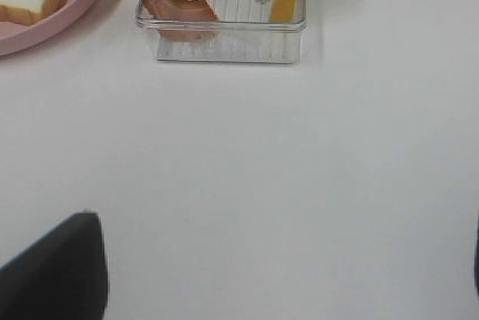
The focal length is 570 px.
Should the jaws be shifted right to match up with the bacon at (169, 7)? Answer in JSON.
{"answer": false}

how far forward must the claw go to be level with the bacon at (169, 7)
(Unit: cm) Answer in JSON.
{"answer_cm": 35.5}

